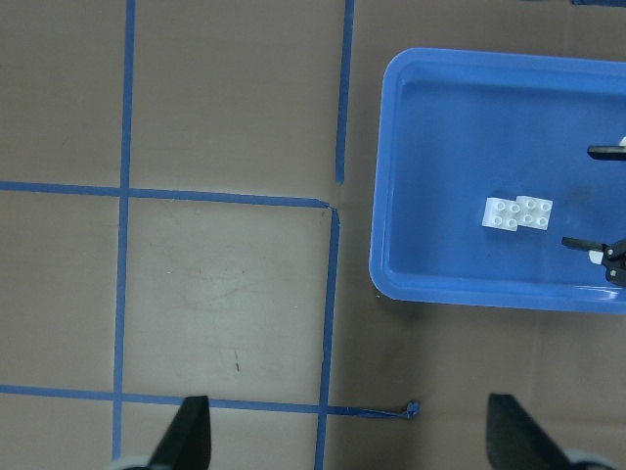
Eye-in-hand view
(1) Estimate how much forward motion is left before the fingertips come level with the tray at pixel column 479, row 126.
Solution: 36.4 cm or so.
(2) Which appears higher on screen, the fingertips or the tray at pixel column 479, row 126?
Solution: In the photo, the tray at pixel column 479, row 126 appears higher than the fingertips.
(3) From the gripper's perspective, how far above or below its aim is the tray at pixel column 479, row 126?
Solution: Target offset 14.0 cm up.
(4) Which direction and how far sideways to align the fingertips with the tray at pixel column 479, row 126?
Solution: Just about 16.7 cm right.
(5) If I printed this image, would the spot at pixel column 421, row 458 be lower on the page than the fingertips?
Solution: Yes.
